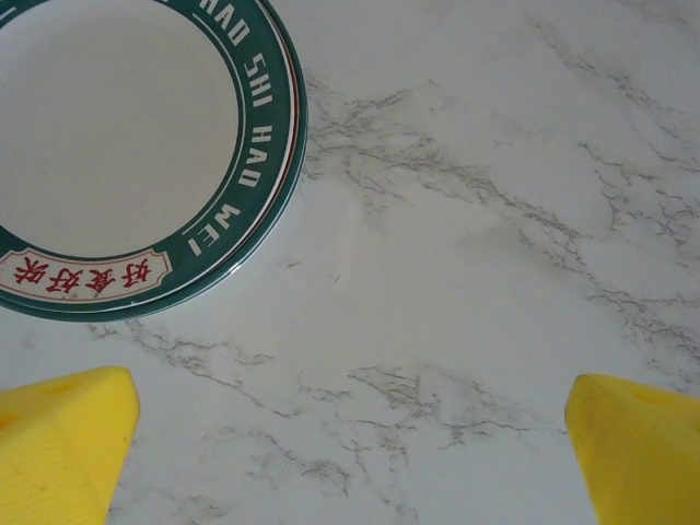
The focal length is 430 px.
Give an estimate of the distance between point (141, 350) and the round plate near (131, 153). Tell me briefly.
The distance separating point (141, 350) and the round plate near (131, 153) is roughly 10.0 cm.
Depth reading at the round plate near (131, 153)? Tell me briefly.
In this image, the depth of the round plate near (131, 153) is roughly 20.9 cm.
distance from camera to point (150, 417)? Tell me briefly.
The depth of point (150, 417) is 21.8 cm.
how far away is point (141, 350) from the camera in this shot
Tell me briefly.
Looking through the camera, point (141, 350) is about 22.2 cm away.
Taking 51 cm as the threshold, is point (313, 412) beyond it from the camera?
No.
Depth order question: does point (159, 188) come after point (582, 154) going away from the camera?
No.
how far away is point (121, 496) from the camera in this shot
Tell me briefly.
From the lens, point (121, 496) is about 21.4 cm away.
